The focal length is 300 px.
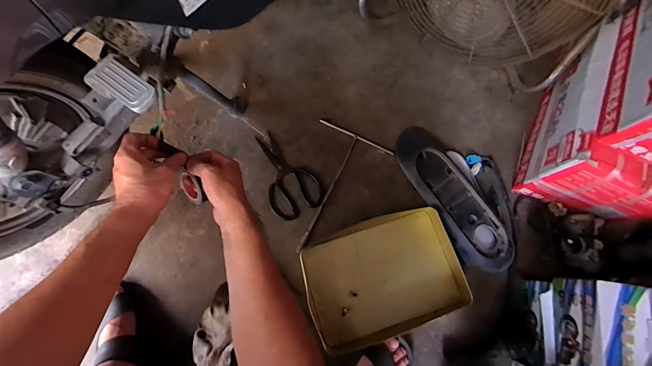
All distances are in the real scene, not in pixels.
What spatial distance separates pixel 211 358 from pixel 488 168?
73.4cm

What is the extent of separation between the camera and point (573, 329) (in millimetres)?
513

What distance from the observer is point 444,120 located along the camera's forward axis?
0.76 m

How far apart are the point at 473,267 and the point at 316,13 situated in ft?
2.55

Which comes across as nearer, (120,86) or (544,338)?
(120,86)

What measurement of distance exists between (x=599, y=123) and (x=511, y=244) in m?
0.29

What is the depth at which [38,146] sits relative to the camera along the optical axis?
489 mm

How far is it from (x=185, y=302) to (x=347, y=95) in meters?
0.61

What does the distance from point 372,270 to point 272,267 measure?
329 mm

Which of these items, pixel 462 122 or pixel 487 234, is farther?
pixel 462 122

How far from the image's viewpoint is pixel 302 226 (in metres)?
0.69

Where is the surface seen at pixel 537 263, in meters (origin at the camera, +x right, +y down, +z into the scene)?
(0.510, 0.194, 0.718)

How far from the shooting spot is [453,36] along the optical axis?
0.71 m

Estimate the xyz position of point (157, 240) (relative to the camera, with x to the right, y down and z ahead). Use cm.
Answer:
(-36.9, 12.7, 68.7)

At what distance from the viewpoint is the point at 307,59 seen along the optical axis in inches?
32.17

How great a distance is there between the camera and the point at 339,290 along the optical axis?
0.65 m

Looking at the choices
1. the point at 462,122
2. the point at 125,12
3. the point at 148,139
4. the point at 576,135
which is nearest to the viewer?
the point at 125,12

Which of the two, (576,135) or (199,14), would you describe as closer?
(199,14)

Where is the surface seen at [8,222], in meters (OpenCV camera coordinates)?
(-0.530, 0.065, 0.530)

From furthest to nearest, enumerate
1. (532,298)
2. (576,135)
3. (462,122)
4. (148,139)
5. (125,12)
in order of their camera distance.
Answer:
(462,122)
(532,298)
(576,135)
(148,139)
(125,12)

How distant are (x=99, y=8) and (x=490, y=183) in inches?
31.30

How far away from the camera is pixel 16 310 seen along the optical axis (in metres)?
0.28

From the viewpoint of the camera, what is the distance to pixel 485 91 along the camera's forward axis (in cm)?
79.6
